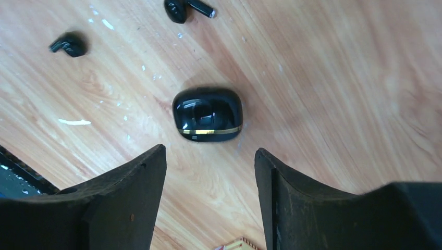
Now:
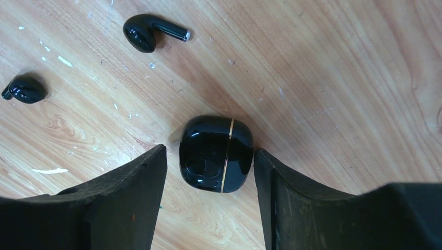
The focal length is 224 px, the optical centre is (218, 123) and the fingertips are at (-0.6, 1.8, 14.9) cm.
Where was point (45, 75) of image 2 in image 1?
[89, 34]
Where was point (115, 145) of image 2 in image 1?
[137, 102]
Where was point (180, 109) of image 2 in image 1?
[197, 74]
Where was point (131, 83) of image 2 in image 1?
[160, 49]
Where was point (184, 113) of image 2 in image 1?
[199, 78]
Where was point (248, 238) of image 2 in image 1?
[239, 200]
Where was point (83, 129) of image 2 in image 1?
[111, 86]
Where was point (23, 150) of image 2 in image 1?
[54, 101]
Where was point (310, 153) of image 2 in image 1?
[299, 125]
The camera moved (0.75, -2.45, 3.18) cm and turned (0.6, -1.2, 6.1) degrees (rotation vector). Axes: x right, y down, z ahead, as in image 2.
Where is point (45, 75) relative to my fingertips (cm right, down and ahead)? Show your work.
Match in image 1: (89, 34)
Lens distortion: small
Without the rotation = (89, 34) rotated by (-0.6, 1.2, -6.1) degrees = (87, 51)
Disparity in x = 87 - 45 = 42 px
Pixels from centre = 87 - 218 = -131 px
Depth = (focal length × move right - pixels from centre × move ahead) / disparity = (224 × 0.75 - (-131) × 3.18) / 42 = (168 - (-416.58)) / 42 = 584.58 / 42 = 13.9 cm
Right of the camera ≈ -10.9 cm
Down from the camera ≈ -3.0 cm
Offset = (right, down, depth) - fingertips = (-10.9, -3.0, 13.9) - (-0.6, 1.8, 14.9) = (-10.3, -4.8, -1.0) cm
Between the fingers? no
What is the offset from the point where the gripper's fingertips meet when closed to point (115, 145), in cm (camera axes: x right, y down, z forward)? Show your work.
Match in image 1: (137, 102)
Lens distortion: small
Without the rotation = (137, 102) rotated by (-0.6, 1.2, -6.1) degrees = (141, 113)
Disparity in y = 113 - 145 = -32 px
Pixels from centre = 113 - 123 = -10 px
Depth = (focal length × move down - pixels from centre × move ahead) / disparity = (224 × (-2.45) - (-10) × 3.18) / (-32) = (-548.8 - (-31.8)) / (-32) = -517 / (-32) = 16.2 cm
Right of the camera = (x - centre x) × depth / focal length = (115 - 218) × 16.2 / 224 = -7.4 cm
Down from the camera = (y - centre y) × depth / focal length = (145 - 123) × 16.2 / 224 = 1.6 cm
Offset = (right, down, depth) - fingertips = (-7.4, 1.6, 16.2) - (-0.6, 1.8, 14.9) = (-6.8, -0.2, 1.3) cm
Between the fingers? no
